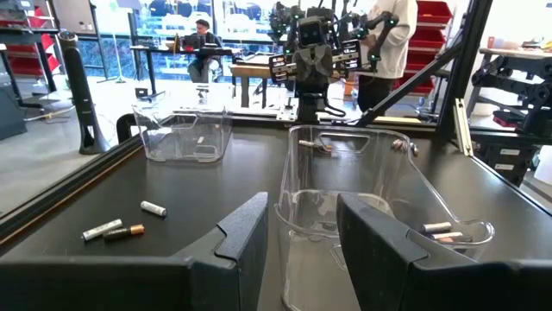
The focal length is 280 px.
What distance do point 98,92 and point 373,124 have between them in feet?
11.636

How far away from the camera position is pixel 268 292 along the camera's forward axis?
0.876ft

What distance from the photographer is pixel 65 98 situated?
9.657 ft

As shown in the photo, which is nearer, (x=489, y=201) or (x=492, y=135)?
(x=489, y=201)

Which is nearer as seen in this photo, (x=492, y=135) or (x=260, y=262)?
(x=260, y=262)

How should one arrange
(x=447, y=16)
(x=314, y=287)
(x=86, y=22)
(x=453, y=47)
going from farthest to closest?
(x=86, y=22), (x=447, y=16), (x=453, y=47), (x=314, y=287)

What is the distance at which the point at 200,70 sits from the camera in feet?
10.597

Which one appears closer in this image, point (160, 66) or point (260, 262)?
point (260, 262)

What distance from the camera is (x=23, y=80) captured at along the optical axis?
3.061m

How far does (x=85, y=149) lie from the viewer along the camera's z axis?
210.3 cm

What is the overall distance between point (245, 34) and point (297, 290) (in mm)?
3429

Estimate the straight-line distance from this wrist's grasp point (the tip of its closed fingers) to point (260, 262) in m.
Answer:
0.031

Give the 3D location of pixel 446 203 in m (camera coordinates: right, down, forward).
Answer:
(0.253, 0.069, 0.419)

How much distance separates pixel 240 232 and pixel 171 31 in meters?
3.789

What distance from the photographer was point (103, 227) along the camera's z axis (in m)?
0.336

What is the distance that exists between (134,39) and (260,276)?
3.947m

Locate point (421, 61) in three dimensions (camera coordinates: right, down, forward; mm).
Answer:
(1419, -953, 2761)

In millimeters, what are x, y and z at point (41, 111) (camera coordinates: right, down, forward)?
(-2305, -444, 2685)

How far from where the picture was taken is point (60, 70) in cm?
318.3

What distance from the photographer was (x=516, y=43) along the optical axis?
2145 millimetres

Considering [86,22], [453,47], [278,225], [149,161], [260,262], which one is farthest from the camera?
[86,22]

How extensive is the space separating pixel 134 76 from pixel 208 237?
4034mm

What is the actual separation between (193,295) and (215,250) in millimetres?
26

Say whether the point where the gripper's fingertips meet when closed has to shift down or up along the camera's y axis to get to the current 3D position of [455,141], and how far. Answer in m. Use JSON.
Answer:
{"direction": "up", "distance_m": 0.057}

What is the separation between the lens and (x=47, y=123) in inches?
102.28

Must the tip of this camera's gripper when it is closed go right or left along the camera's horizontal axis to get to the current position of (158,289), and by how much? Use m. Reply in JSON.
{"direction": "left", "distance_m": 0.025}

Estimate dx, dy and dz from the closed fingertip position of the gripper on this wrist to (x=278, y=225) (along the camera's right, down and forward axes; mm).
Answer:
(-11, 67, 248)
